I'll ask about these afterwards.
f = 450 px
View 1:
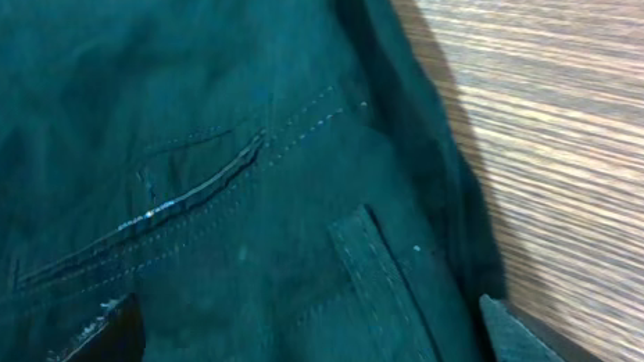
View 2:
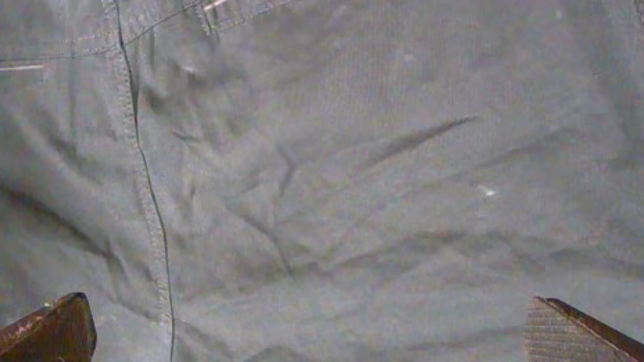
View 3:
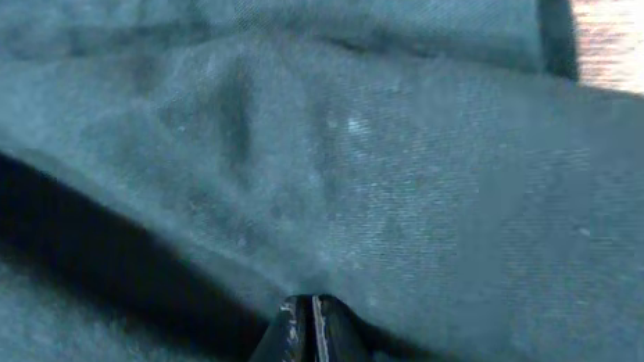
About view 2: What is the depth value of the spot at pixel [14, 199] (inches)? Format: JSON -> {"estimate_in": 12.7}
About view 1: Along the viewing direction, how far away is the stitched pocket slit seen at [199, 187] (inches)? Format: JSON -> {"estimate_in": 6.7}
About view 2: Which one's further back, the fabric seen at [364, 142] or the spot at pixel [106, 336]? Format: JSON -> {"estimate": "spot at pixel [106, 336]"}
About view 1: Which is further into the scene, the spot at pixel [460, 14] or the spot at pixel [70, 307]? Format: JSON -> {"estimate": "spot at pixel [70, 307]"}
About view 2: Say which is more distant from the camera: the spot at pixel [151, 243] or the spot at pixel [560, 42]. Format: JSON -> {"estimate": "spot at pixel [151, 243]"}
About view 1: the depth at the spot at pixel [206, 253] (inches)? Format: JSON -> {"estimate_in": 6.4}
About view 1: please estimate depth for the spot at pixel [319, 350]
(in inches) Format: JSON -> {"estimate_in": 5.2}
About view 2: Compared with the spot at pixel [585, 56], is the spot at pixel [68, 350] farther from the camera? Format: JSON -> {"estimate": false}
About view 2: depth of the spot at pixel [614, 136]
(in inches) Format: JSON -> {"estimate_in": 8.3}
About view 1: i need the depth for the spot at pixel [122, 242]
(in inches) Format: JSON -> {"estimate_in": 7.0}
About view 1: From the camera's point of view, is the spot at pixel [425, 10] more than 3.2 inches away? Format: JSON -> {"estimate": true}
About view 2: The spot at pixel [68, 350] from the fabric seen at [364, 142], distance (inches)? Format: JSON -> {"estimate_in": 7.1}
